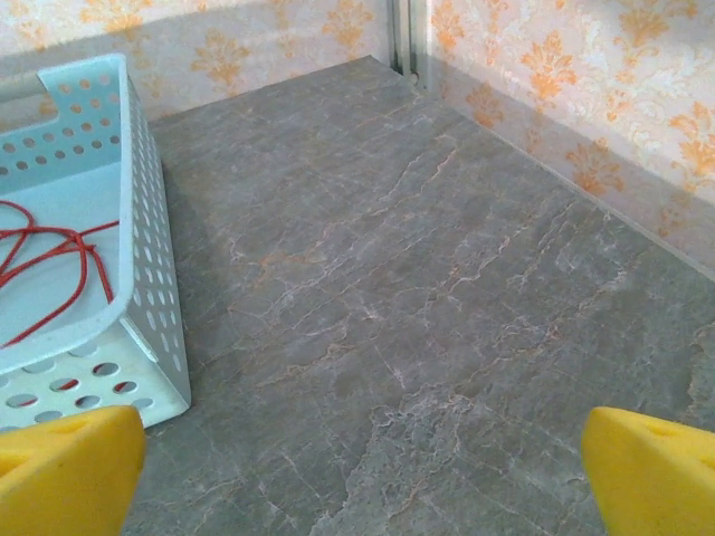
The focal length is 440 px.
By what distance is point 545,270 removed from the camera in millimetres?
248

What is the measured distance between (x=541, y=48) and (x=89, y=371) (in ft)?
1.257

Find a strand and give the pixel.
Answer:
(56,251)

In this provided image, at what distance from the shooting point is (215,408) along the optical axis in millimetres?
209

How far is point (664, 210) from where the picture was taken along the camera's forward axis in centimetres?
31.1

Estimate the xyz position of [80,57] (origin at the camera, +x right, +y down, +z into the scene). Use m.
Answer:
(-0.253, -0.186, 0.389)

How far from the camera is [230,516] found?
0.572ft

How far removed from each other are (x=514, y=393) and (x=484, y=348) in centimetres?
2.6

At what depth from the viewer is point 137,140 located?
10.15 inches

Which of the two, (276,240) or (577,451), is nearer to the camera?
(577,451)

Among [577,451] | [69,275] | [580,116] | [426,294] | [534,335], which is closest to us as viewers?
[577,451]

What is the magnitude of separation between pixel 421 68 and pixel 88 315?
1.407 ft

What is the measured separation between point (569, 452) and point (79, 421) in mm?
176

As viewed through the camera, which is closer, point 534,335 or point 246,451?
point 246,451

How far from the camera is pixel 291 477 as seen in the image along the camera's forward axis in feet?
0.600

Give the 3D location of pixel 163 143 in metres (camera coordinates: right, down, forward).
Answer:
(-0.183, -0.112, 0.401)

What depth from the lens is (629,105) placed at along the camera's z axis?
1.002 feet

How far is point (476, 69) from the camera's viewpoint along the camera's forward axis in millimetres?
437
